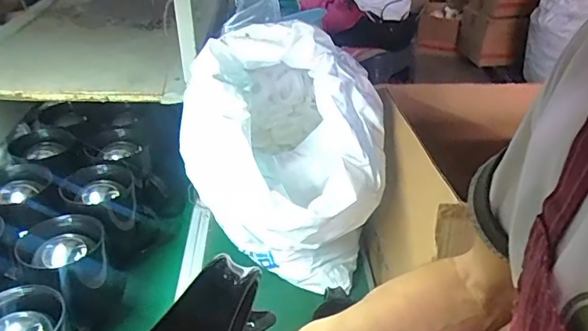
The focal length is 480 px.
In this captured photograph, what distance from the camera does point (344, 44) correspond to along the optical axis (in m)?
1.89

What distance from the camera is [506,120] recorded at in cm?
93.7

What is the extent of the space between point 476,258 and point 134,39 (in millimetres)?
1032

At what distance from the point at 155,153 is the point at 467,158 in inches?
24.99

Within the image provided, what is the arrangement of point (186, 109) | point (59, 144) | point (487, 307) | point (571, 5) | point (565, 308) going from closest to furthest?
point (565, 308), point (487, 307), point (186, 109), point (59, 144), point (571, 5)

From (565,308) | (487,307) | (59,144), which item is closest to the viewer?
(565,308)

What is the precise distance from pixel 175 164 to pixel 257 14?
24.41 inches

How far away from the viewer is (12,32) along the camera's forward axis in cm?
112.7

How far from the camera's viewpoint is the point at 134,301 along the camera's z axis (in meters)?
0.92

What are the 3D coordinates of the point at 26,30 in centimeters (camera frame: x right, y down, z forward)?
(-65.8, -33.2, 118.5)

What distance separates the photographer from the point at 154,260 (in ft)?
3.21

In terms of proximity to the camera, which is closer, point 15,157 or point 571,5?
point 15,157

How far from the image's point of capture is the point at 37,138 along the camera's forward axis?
100.1 cm

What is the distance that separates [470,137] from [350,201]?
37.0 cm

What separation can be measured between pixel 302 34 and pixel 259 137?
233mm

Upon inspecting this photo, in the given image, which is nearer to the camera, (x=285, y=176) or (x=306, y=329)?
(x=306, y=329)

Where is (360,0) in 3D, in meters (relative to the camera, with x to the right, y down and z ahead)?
(0.255, -0.637, 1.857)

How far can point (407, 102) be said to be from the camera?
3.042ft

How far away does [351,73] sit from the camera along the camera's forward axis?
845mm

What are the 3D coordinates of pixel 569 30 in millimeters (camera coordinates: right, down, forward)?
(1338, -655, 2339)

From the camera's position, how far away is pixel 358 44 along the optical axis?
191.4 cm

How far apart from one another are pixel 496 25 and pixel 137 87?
2130mm

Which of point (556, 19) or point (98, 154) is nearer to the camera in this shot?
point (98, 154)
